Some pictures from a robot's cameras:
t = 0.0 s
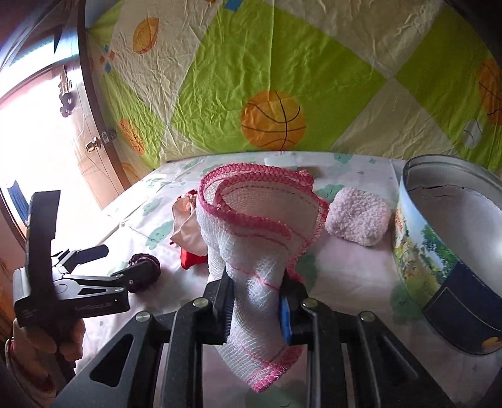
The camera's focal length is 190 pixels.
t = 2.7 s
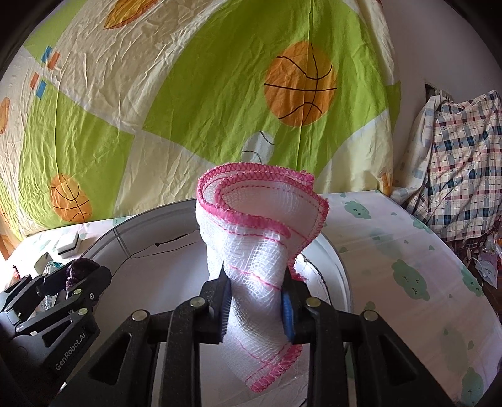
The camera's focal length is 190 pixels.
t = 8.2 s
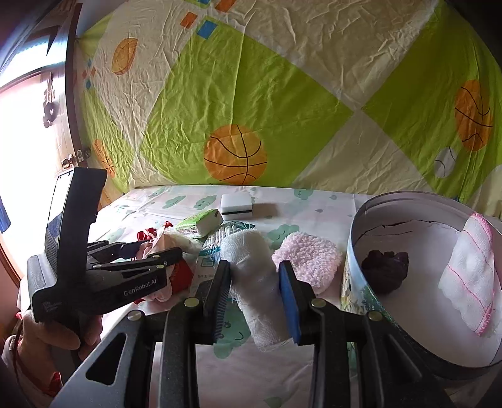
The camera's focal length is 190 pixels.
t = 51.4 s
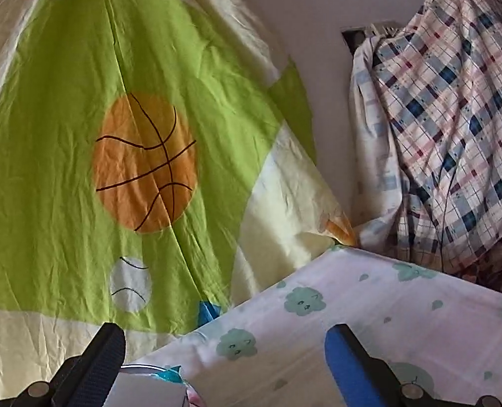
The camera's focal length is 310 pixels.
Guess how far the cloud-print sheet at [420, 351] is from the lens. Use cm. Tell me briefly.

It's roughly 19.5 centimeters from the lens.

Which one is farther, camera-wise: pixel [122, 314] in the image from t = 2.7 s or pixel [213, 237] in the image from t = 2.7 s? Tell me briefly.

It's pixel [122, 314] in the image from t = 2.7 s.

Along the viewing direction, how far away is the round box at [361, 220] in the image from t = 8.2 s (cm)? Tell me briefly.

I'd say 20.5 centimeters.

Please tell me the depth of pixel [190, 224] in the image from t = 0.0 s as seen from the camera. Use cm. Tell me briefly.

It's roughly 19.0 centimeters from the lens.

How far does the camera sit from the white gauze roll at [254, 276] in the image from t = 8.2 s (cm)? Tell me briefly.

Looks like 11.3 centimeters.

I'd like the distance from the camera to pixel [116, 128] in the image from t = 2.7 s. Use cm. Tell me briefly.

25.6 centimeters from the camera.

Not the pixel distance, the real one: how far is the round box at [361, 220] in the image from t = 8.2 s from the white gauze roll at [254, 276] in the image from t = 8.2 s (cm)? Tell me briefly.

16.1 centimeters

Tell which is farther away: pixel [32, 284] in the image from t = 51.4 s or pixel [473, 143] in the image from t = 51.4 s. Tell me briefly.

Pixel [473, 143] in the image from t = 51.4 s is further away.

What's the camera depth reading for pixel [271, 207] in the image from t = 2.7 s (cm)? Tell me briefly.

Pixel [271, 207] in the image from t = 2.7 s sits about 10.6 centimeters away.

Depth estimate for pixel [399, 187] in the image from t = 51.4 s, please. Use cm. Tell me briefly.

The depth is 41.4 centimeters.

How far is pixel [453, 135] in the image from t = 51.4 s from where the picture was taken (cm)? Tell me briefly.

About 38.2 centimeters from the camera.

